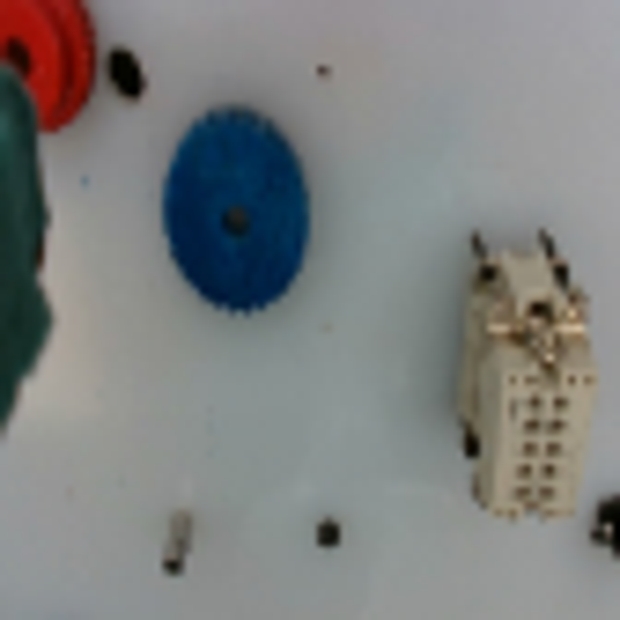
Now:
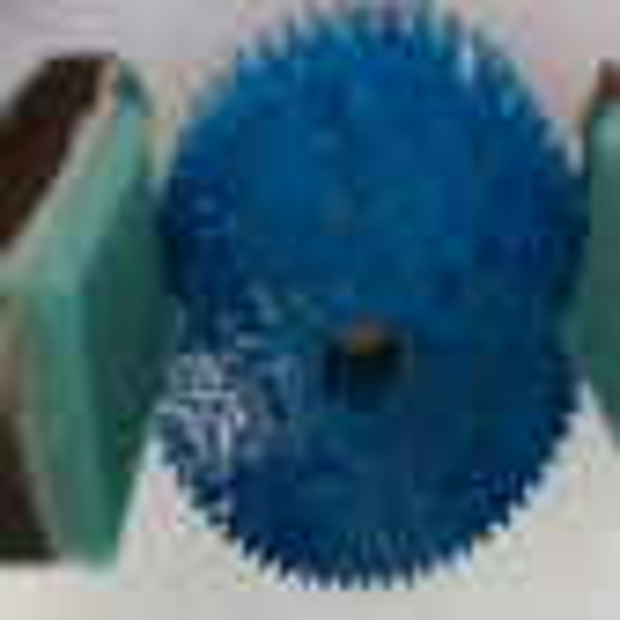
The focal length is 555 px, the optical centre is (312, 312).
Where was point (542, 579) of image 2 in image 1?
out of view
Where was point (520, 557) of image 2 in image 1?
out of view
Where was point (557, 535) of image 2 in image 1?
out of view
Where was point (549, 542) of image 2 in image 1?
out of view
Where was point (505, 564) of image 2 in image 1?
out of view
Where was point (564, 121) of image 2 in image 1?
out of view
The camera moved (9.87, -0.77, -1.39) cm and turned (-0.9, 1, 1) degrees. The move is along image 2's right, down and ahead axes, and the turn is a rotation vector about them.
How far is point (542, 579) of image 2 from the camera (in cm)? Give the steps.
Same point in image 1: out of view, so can't triangulate
Estimated depth ≈ 31.8 cm
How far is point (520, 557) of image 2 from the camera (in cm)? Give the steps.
Same point in image 1: out of view, so can't triangulate
Estimated depth ≈ 31.3 cm
